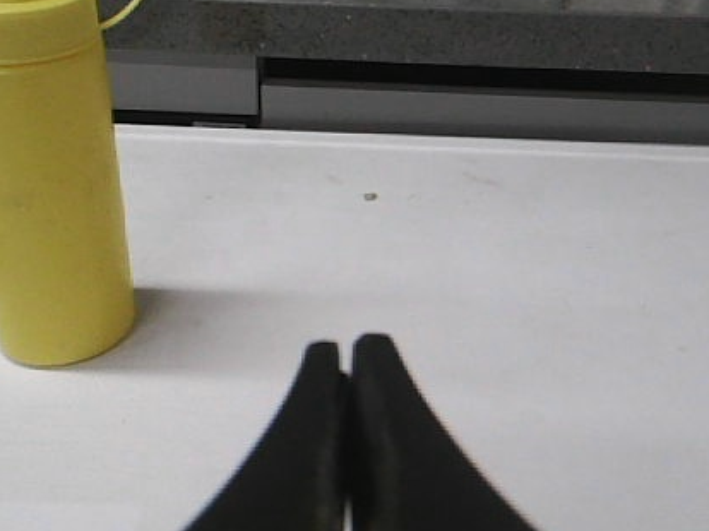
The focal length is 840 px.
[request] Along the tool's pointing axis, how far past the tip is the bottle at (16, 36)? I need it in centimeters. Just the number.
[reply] 20.3
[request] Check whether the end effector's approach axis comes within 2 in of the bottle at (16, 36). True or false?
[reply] False
